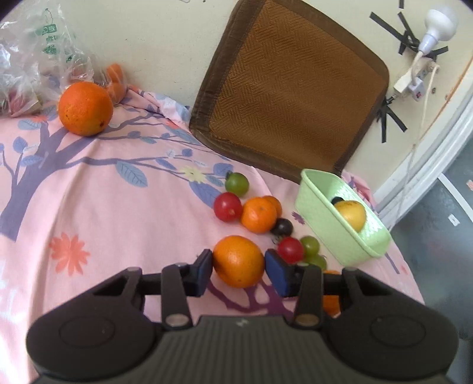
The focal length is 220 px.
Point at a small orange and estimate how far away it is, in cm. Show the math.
Position in the image: (239, 260)
Edges: (238, 235), (238, 287)
Apparent size = 287 - 235 = 52 px
Real size ~ 3.4 cm
Depth = focal length * real size / apparent size = 220 * 3.4 / 52 = 14.4 cm
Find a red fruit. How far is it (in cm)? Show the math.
Position in the image: (227, 206)
Edges: (224, 192), (231, 221)
Apparent size = sqrt((231 - 224)**2 + (221 - 192)**2) = 30 px
Real size ~ 2.8 cm
Depth = focal length * real size / apparent size = 220 * 2.8 / 30 = 20.5 cm
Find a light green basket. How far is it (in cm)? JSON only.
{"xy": [352, 248], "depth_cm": 25.7}
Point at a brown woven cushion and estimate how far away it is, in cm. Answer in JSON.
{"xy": [291, 94], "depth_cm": 37.6}
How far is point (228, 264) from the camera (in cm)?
13.3
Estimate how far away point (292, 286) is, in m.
0.101
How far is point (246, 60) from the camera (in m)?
0.325
